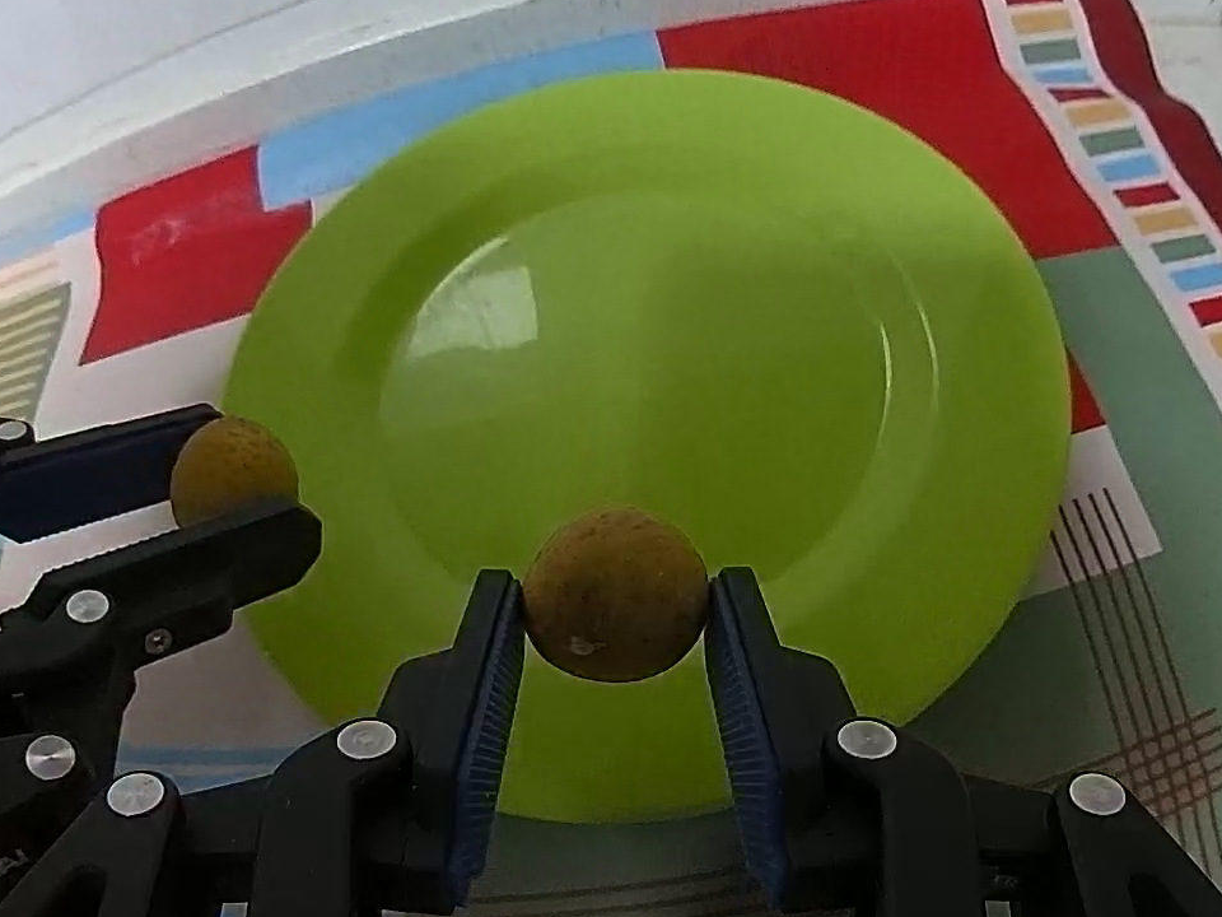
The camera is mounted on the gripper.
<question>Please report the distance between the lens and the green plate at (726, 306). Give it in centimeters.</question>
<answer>approximately 20.5 cm</answer>
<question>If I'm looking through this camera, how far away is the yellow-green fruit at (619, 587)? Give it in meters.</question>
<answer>approximately 0.110 m</answer>
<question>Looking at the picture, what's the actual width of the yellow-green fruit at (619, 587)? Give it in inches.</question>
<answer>approximately 1.1 in</answer>
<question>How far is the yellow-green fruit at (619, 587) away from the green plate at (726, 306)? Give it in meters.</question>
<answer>approximately 0.111 m</answer>
